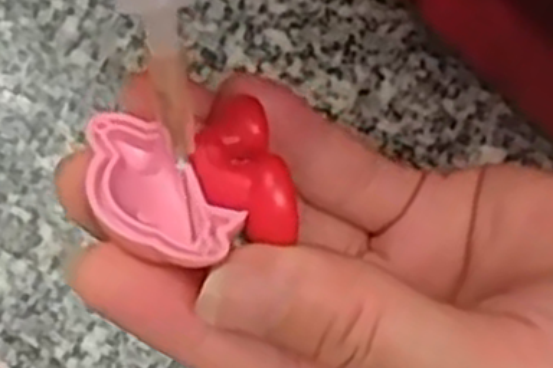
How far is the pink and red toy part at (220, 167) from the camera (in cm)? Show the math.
Endpoints: (84, 187), (294, 187)
Physical size: about 3.8 cm
Apparent size = 294 - 84 = 210 px
Focal length: about 1040 px
Depth = focal length * physical size / apparent size = 1040 * 3.8 / 210 = 18.8 cm
